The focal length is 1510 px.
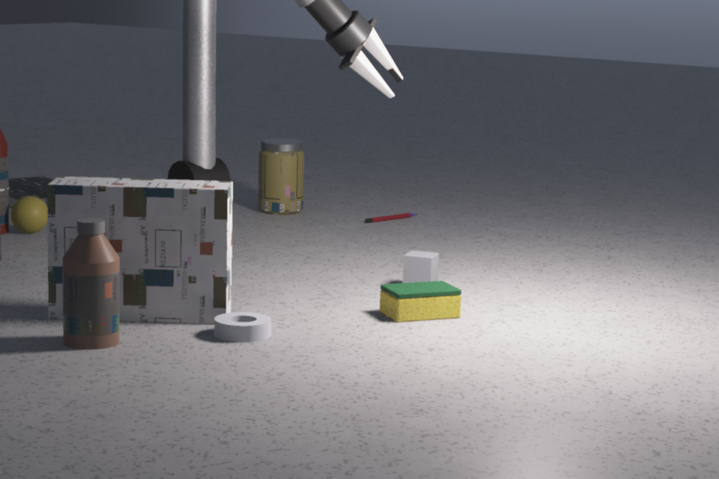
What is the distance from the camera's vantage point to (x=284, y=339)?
1711 millimetres

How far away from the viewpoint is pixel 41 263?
2.073 metres

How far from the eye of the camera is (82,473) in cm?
126.1

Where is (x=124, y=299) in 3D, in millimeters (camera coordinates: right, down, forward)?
(-274, 70, 1764)

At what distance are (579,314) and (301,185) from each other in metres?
0.763

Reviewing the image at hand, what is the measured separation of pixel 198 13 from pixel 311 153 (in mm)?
1107

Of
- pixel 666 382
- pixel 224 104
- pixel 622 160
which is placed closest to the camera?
pixel 666 382

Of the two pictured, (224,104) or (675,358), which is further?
(224,104)

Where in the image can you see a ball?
(29,214)

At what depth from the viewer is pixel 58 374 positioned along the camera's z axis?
5.073 feet

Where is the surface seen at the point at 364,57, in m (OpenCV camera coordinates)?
(0.006, -0.229, 1.897)

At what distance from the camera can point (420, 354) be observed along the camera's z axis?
5.462ft

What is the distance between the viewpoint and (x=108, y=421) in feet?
4.589

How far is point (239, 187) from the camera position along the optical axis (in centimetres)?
278.0

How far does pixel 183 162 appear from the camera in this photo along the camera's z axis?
7.247ft

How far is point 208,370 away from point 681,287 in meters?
0.761

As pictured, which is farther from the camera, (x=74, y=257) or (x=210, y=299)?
(x=210, y=299)

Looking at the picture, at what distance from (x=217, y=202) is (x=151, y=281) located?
12.1 centimetres

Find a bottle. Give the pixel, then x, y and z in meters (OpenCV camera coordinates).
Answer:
(90, 289), at (-0.290, 0.054, 1.632)
